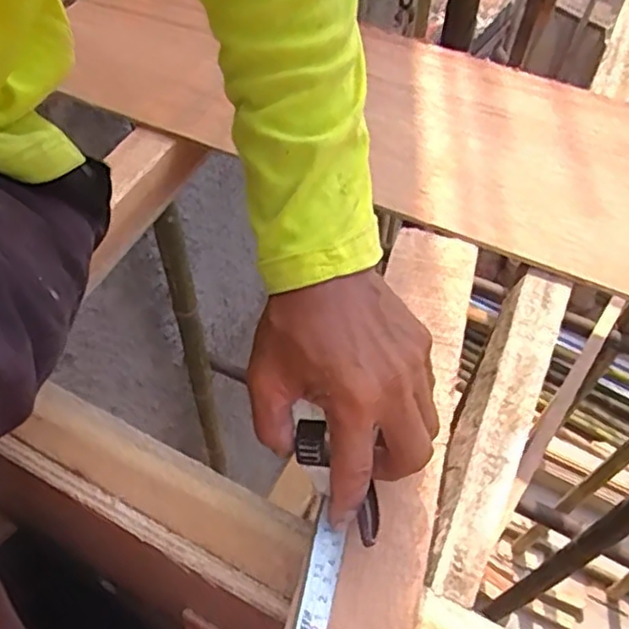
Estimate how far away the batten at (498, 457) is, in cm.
47.8
